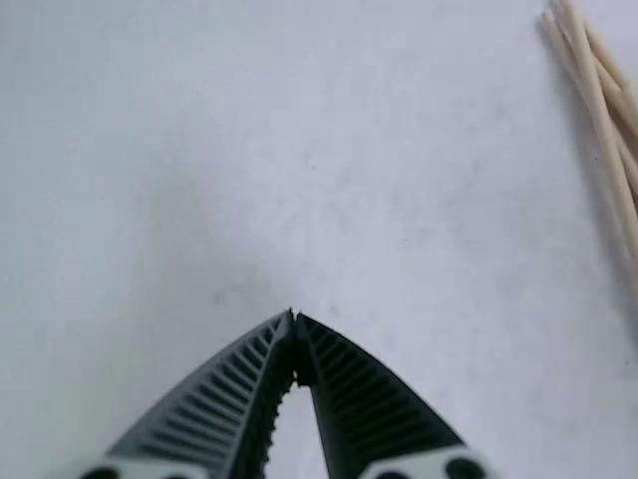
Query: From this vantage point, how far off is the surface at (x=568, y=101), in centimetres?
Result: About 18.5 centimetres.
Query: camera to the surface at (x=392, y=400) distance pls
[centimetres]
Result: Around 9.3 centimetres.
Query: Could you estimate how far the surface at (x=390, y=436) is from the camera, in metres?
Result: About 0.085 metres from the camera.
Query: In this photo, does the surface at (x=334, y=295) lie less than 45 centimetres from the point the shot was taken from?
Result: yes
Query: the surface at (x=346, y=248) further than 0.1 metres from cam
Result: yes
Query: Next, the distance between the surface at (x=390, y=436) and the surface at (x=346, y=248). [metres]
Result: About 0.109 metres, straight-line.
